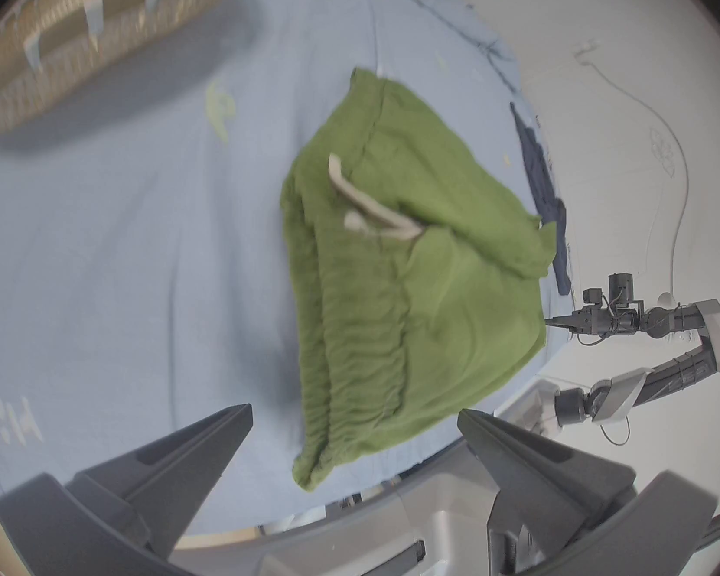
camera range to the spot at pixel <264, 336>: 11.8 centimetres
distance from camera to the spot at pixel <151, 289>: 8.7 centimetres
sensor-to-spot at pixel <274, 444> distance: 11.2 centimetres
